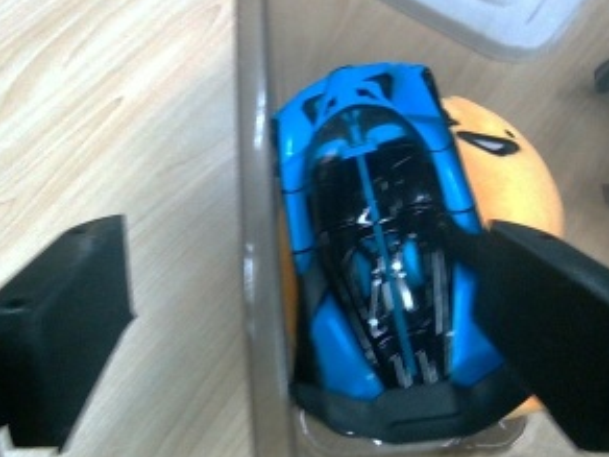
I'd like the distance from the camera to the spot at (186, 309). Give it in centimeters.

Close to 24.7 centimeters.

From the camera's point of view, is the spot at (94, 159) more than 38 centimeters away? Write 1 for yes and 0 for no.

0

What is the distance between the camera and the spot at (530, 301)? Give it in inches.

It's 3.4 inches away.

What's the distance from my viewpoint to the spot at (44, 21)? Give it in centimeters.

Its depth is about 30.1 centimeters.

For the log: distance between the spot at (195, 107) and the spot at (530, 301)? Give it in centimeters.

About 25.0 centimeters apart.

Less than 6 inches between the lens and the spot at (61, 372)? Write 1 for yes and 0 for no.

1

